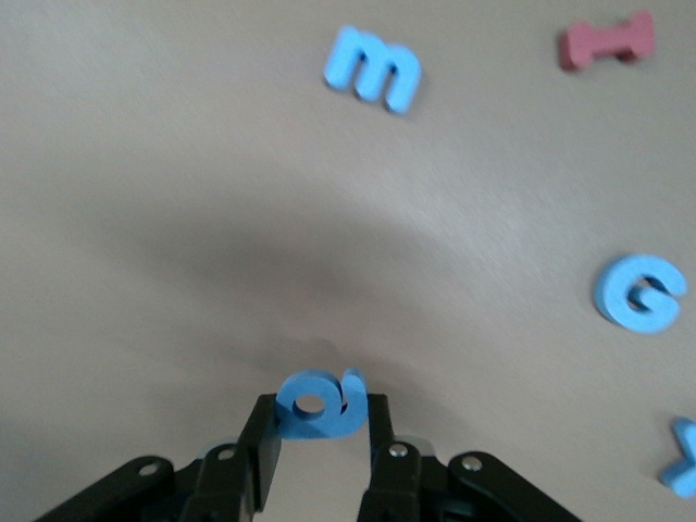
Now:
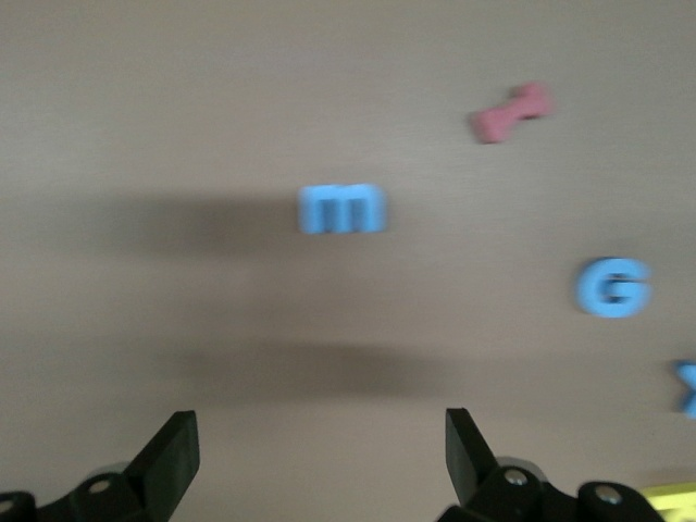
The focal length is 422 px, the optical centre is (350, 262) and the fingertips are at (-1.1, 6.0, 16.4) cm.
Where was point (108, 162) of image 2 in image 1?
out of view
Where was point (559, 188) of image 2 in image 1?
[623, 153]
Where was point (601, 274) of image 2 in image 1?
[634, 272]
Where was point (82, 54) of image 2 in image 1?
out of view
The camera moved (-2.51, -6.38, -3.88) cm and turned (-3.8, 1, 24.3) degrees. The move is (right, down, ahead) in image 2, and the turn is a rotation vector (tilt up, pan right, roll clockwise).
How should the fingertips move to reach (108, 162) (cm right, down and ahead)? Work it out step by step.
Match in image 1: out of view, so can't triangulate
Depth by eye ≈ 21.0 cm
Right of the camera ≈ -12.2 cm
Down from the camera ≈ -5.0 cm
Offset = (right, down, depth) - fingertips = (-12.2, -5.0, 21.0) - (-1.1, 6.0, 16.4) = (-11.1, -11.0, 4.6) cm
Between the fingers? no
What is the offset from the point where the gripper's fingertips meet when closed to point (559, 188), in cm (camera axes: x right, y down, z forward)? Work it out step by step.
Match in image 1: (623, 153)
Lens distortion: small
With the camera's turn undone = (623, 153) rotated by (3.8, -1, -24.3) degrees = (545, 21)
Parallax in y = 21 - 188 = -167 px
Pixels from centre = 21 - 262 = -241 px
Depth = (focal length × move down - pixels from centre × move ahead) / parallax = (422 × (-6.38) - (-241) × (-3.88)) / (-167) = (-2692.36 - 935.08) / (-167) = -3627.44 / (-167) = 21.7 cm
Right of the camera = (x - centre x) × depth / focal length = (559 - 350) × 21.7 / 422 = 10.7 cm
Down from the camera = (y - centre y) × depth / focal length = (188 - 262) × 21.7 / 422 = -3.8 cm
Offset = (right, down, depth) - fingertips = (10.7, -3.8, 21.7) - (-1.1, 6.0, 16.4) = (11.8, -9.8, 5.3) cm
Between the fingers? no
